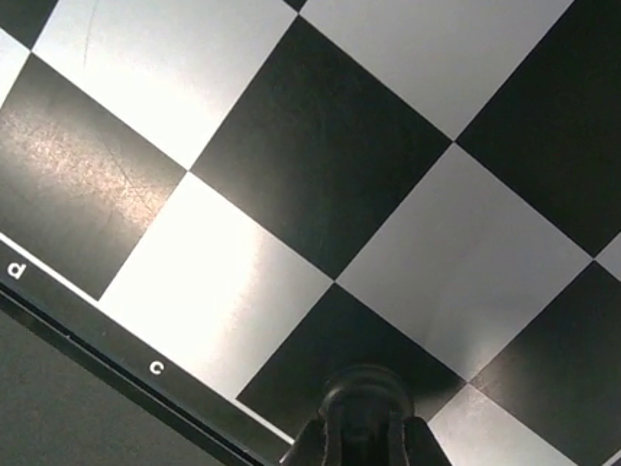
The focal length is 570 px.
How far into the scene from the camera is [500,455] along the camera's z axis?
106 mm

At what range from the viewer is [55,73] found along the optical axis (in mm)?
96

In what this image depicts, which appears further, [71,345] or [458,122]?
[71,345]

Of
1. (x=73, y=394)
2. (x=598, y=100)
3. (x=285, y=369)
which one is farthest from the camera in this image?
(x=73, y=394)

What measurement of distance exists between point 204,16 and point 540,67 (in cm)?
5.3

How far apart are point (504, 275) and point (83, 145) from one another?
0.248ft

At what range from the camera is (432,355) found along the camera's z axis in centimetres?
10.2

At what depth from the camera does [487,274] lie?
9.6 centimetres

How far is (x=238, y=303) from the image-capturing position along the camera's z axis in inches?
4.08

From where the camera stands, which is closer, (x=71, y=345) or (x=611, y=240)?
(x=611, y=240)

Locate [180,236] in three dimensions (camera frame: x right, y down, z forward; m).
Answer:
(-0.023, 0.001, 0.102)

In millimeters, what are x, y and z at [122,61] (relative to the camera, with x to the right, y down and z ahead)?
(-30, -28, 94)

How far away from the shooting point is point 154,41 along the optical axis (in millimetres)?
92

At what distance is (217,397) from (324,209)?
44mm

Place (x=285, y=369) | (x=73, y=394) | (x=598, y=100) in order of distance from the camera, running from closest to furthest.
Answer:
1. (x=598, y=100)
2. (x=285, y=369)
3. (x=73, y=394)

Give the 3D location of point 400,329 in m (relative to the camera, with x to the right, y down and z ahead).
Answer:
(0.016, 0.017, 0.101)

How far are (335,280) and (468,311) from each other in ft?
0.08

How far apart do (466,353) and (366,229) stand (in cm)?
3.0

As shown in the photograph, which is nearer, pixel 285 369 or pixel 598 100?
pixel 598 100

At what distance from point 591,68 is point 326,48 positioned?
4.1 cm

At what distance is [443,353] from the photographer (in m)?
0.10

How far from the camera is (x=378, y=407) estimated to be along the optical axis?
0.324 ft

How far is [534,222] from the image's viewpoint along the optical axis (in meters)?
0.09
